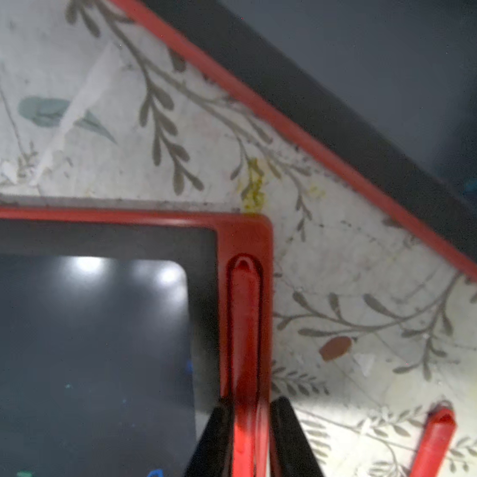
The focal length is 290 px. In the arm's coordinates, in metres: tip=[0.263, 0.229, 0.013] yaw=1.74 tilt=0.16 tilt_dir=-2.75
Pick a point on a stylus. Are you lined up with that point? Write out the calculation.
Stylus: pixel (246, 336)
Where the gripper would land: (258, 413)
Error right in the image: about -0.004 m
Error up in the image: about 0.029 m
Image right, in the arm's axes = (cos(yaw), sin(yaw)) = (cos(1.74), sin(1.74)) = (-0.168, 0.986)
Image up, in the arm's axes = (-sin(yaw), cos(yaw)) = (-0.986, -0.168)
Move = error right * image right + error up * image up = -0.004 * (-0.168, 0.986) + 0.029 * (-0.986, -0.168) = (-0.028, -0.009) m
New position = tip + move = (0.263, 0.229) + (-0.028, -0.009) = (0.235, 0.220) m
Distance to move = sqrt((-0.028)^2 + (-0.009)^2) = 0.029 m
Lined up (within 0.02 m)? 0.029 >= 0.02, so no
